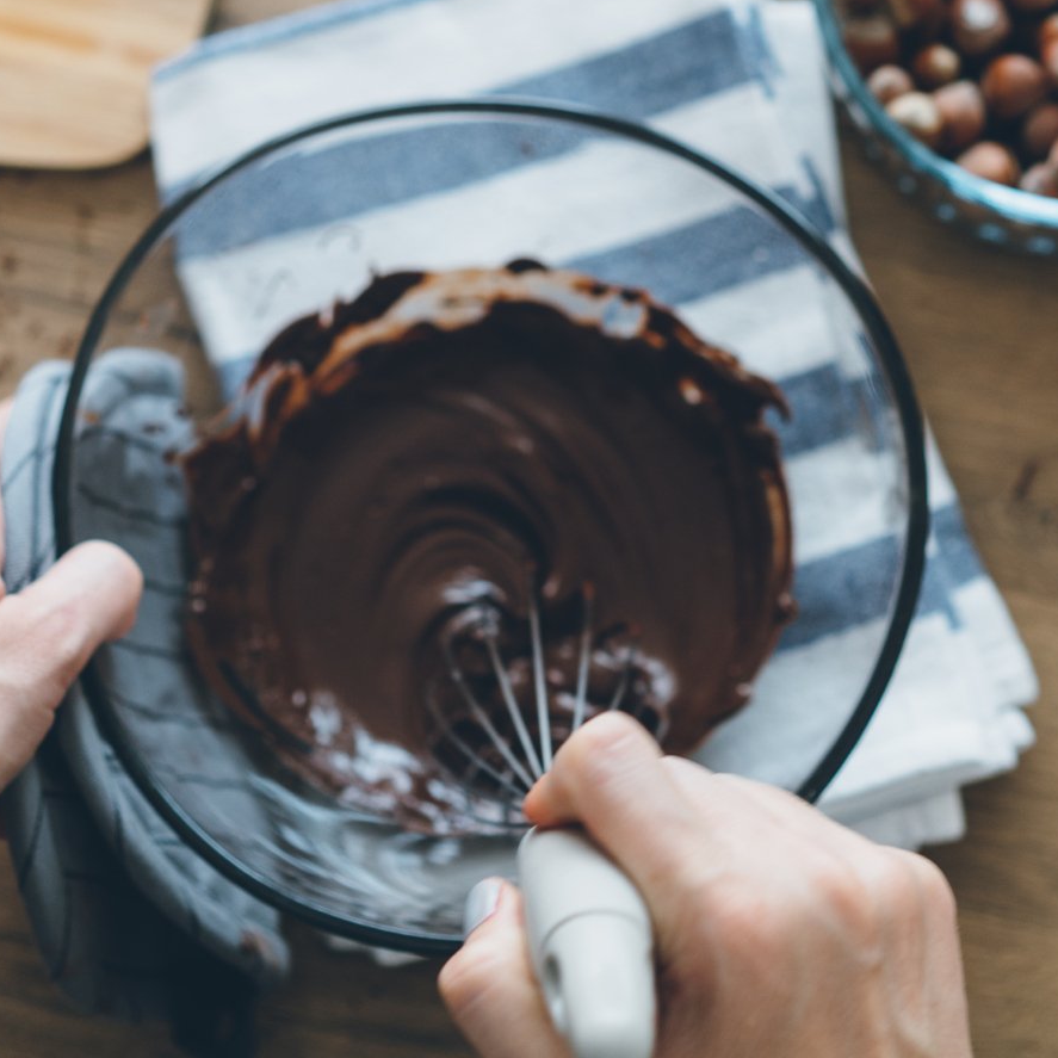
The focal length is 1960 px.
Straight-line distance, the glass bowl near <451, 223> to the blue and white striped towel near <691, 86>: 8.2 centimeters.
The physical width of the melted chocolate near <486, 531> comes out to 16.4 centimeters.
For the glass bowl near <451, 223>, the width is 23.8 centimeters.
